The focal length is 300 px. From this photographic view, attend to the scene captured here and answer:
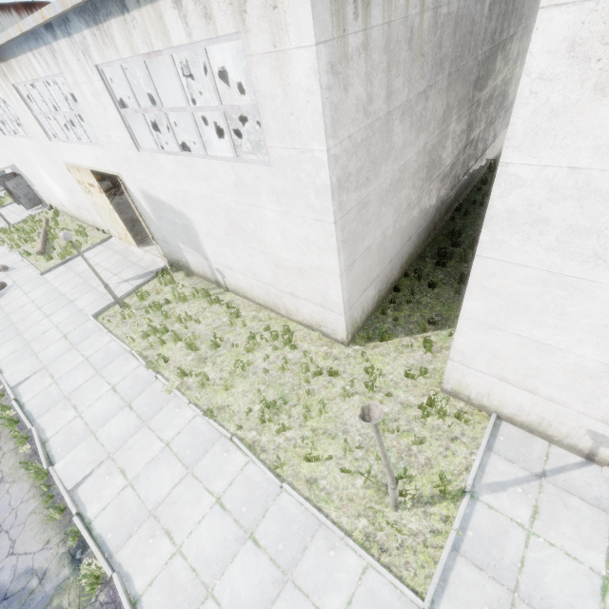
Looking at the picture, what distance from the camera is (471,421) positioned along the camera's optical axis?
6711mm

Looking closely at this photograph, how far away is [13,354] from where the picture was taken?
10.9 metres

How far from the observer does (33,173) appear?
1912 centimetres

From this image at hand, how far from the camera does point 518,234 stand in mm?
4125

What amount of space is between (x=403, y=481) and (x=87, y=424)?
8.20 metres

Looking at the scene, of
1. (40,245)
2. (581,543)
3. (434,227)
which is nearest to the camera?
(581,543)

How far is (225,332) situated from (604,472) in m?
9.46

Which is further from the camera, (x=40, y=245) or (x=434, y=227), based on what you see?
(x=40, y=245)

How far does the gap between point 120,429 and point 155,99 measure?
35260mm

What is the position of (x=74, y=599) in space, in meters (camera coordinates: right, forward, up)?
(-4.22, 5.59, -5.41)

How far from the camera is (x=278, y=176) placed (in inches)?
245

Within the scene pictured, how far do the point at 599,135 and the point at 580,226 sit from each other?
1.02 m

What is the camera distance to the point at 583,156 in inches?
128

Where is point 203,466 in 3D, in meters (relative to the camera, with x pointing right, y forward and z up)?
(-2.31, 6.95, -3.70)

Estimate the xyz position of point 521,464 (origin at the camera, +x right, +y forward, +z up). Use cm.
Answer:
(426, 596, -314)

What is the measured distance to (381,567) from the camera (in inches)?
201

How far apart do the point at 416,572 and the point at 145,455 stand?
20.4 ft

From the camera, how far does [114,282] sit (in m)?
13.4

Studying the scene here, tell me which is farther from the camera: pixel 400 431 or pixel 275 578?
pixel 400 431

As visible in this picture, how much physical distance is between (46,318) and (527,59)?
15.9 meters

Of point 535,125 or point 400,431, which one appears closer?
point 535,125

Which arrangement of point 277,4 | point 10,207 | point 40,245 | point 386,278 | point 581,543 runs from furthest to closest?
1. point 10,207
2. point 40,245
3. point 386,278
4. point 581,543
5. point 277,4

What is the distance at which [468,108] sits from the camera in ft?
33.2
